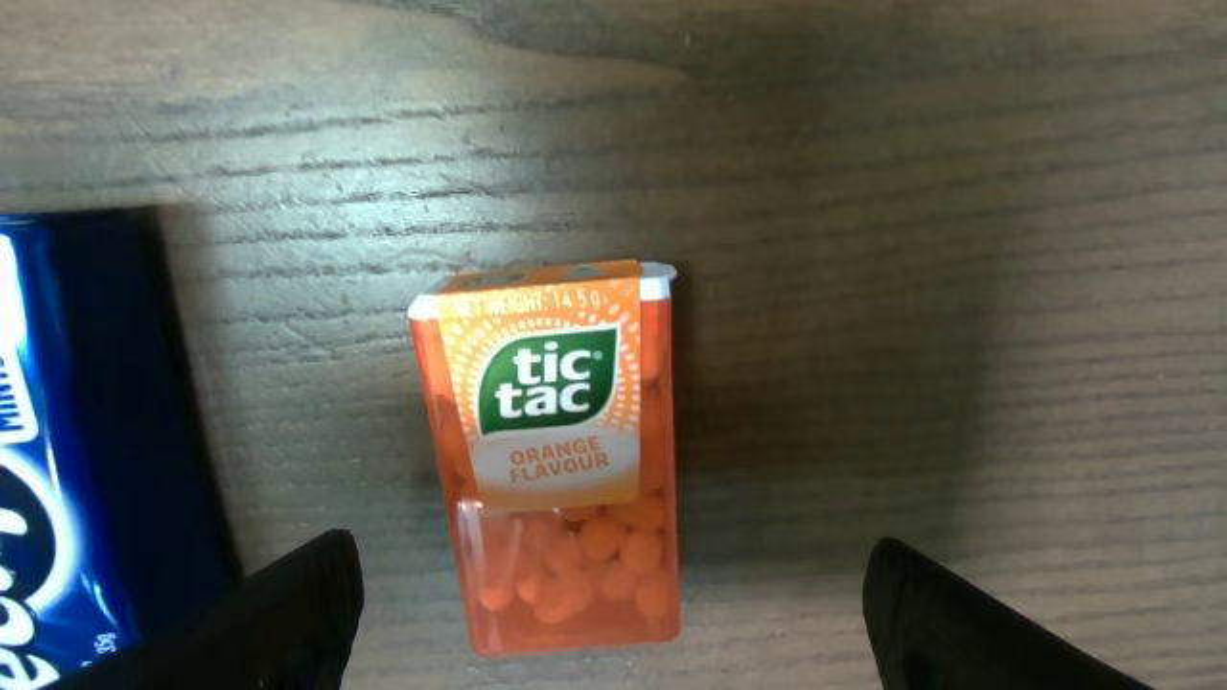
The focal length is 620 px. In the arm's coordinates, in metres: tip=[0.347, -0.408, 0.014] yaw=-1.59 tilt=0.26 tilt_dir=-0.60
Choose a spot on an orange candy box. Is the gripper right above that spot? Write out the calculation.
Orange candy box: pixel (558, 451)
Where the gripper would land: (599, 563)
Error right in the image ≈ -0.005 m
Error up in the image ≈ 0.020 m
Image right, in the arm's axes = (cos(yaw), sin(yaw)) = (cos(-1.59), sin(-1.59)) = (-0.019, -1.000)
Image up, in the arm's axes = (-sin(yaw), cos(yaw)) = (1.000, -0.019)
Move = error right × image right + error up × image up = -0.005 × (-0.019, -1.000) + 0.020 × (1.000, -0.019) = (0.020, 0.005) m
Target = tip + move = (0.347, -0.408) + (0.020, 0.005) = (0.367, -0.403) m
Distance to move = √(0.020² + 0.005²) = 0.021 m
Lined up (within 0.02 m)? 0.021 ≥ 0.02, so no
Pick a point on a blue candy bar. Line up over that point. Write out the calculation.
Blue candy bar: pixel (77, 441)
Where the gripper would land: (599, 563)
Error right in the image ≈ -0.076 m
Error up in the image ≈ 0.023 m
Image right, in the arm's axes = (cos(yaw), sin(yaw)) = (cos(-1.59), sin(-1.59)) = (-0.019, -1.000)
Image up, in the arm's axes = (-sin(yaw), cos(yaw)) = (1.000, -0.019)
Move = error right × image right + error up × image up = -0.076 × (-0.019, -1.000) + 0.023 × (1.000, -0.019) = (0.024, 0.076) m
Target = tip + move = (0.347, -0.408) + (0.024, 0.076) = (0.371, -0.332) m
Distance to move = √(0.024² + 0.076²) = 0.080 m
Lined up to begin with (within 0.02 m)? 0.080 ≥ 0.02, so no
